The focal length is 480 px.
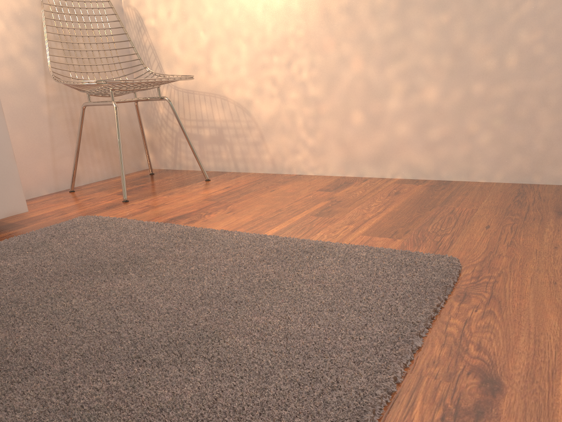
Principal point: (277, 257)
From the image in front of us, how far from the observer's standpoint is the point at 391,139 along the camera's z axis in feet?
6.58

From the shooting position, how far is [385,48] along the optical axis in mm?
1900

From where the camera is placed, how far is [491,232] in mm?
1311

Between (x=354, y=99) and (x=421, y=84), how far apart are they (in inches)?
11.0

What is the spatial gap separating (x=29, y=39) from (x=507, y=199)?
2032 millimetres

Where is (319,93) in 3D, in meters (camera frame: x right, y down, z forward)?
(0.18, -0.71, 2.10)

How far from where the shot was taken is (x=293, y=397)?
0.66 m

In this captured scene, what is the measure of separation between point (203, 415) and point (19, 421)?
247 millimetres

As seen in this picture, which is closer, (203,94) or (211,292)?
(211,292)

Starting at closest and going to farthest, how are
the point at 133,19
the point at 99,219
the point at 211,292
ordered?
the point at 211,292 → the point at 99,219 → the point at 133,19

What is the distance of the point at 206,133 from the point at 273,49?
0.56 m

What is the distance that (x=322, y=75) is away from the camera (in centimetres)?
206

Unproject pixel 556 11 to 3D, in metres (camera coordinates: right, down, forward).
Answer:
(0.92, -0.81, 1.59)

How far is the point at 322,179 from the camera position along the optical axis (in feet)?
6.98

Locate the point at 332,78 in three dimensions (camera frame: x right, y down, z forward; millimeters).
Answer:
(235, -759, 2046)

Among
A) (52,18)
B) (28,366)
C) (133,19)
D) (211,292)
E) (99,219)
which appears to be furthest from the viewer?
(133,19)

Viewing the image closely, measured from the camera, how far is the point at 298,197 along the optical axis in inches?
72.6

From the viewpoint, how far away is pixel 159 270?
3.78 feet

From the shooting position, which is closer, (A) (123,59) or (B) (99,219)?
(B) (99,219)

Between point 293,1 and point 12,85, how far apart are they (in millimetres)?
1236

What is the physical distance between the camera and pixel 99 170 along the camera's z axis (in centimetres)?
247

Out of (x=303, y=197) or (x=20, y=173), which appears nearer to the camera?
(x=303, y=197)

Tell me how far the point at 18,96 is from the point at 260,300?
5.68ft
